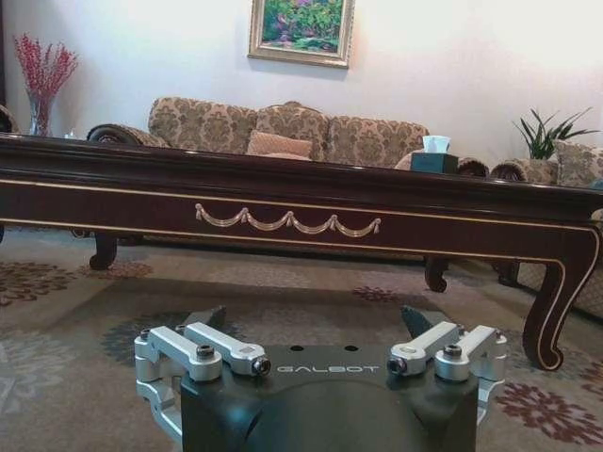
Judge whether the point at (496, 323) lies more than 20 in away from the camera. yes
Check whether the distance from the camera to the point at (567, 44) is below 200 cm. no
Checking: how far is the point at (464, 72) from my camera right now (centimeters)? 298.7 cm
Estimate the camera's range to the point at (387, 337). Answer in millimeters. 1154 mm
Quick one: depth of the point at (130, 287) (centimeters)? 141.0 cm
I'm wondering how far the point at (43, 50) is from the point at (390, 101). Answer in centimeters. 265.9 cm
